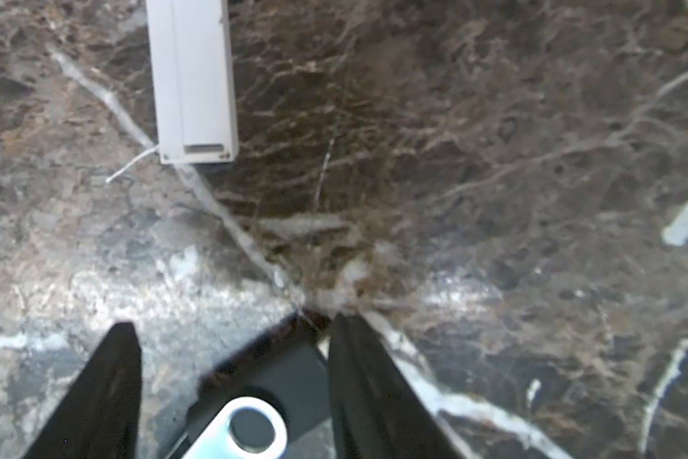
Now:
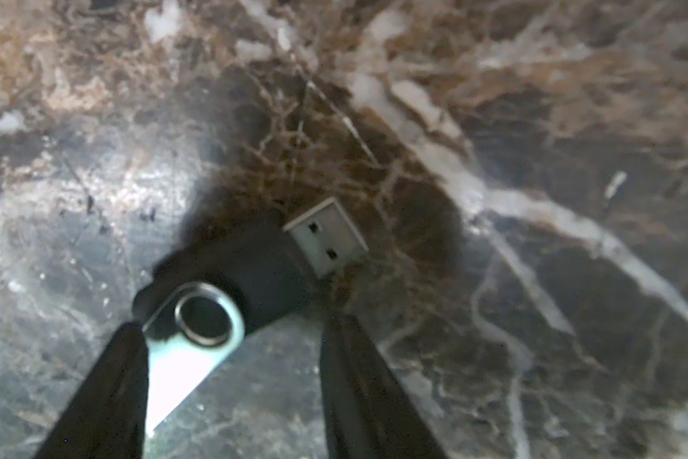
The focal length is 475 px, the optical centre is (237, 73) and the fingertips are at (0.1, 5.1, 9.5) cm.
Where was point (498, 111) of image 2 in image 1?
[441, 334]
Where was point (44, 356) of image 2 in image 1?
out of view
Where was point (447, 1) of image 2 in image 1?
[397, 254]
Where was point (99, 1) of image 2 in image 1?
[133, 248]
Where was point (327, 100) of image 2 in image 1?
[313, 325]
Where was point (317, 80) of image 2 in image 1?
[305, 310]
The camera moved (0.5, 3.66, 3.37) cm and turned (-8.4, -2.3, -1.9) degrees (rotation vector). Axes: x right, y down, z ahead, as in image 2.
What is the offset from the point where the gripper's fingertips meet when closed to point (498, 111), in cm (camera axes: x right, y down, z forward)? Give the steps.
Same point in image 1: (441, 334)
Lens distortion: small, but non-square pixels can throw off triangulation
Depth ≈ 8.6 cm
Right of the camera = (x - centre x) · depth / focal length = (498 - 237) · 8.6 / 475 = 4.7 cm
Down from the camera = (y - centre y) · depth / focal length = (111 - 73) · 8.6 / 475 = 0.7 cm
From the fingertips = (right, down, depth) - fingertips = (4.7, 0.7, 8.6) - (0.1, 5.1, 9.5) = (4.6, -4.4, -0.9) cm
Between the fingers? no
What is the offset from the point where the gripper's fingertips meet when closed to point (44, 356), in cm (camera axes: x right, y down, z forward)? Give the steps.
Same point in image 1: out of view, so can't triangulate
Depth ≈ 12.3 cm
Right of the camera ≈ -5.0 cm
Down from the camera ≈ 6.9 cm
From the fingertips = (right, down, depth) - fingertips = (-5.0, 6.9, 12.3) - (0.1, 5.1, 9.5) = (-5.1, 1.8, 2.8) cm
Between the fingers? no
